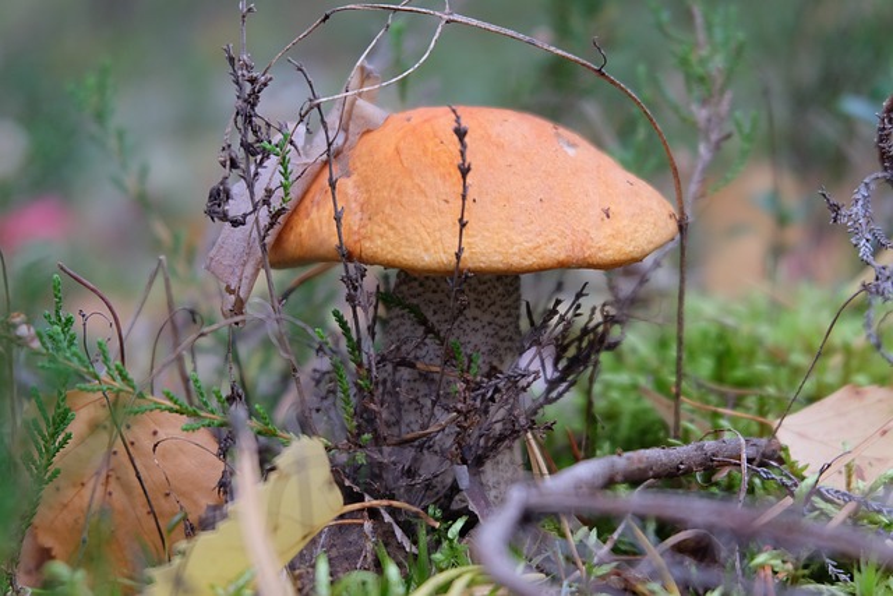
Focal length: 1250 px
(1) If you measured straight from the mushroom at (498, 244) to the dead leaf at (311, 159) with a ruler, what would you get, in cm?
Solution: About 5.1 cm
(2) How far is it from pixel (544, 211) over to pixel (755, 454), in cm?
Solution: About 7.2 cm
(3) How much distance lies between pixel (613, 253) and pixel (182, 494), point to point, in cm?
Solution: About 10.6 cm
(4) what depth is pixel (182, 494) at
Answer in cm.
Solution: About 27.2 cm
(5) Compute the depth of the mushroom in camera coordinates. Answer in cm.
Solution: About 25.2 cm
(6) How far away from the viewer does the dead leaf at (311, 159) sit, in cm?
Solution: About 27.6 cm
